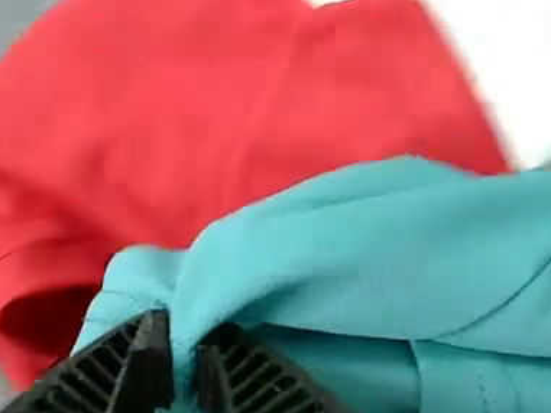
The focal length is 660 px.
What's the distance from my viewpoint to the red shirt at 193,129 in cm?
24.5 cm.
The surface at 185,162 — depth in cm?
24.1 cm.
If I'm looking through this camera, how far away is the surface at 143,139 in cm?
24.9 cm.
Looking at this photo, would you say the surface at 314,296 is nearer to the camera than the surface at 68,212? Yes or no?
Yes.
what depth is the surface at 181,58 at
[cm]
26.1 cm.
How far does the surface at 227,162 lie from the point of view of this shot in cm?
23.6 cm.
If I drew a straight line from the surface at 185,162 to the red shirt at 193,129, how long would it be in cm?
1.4 cm.
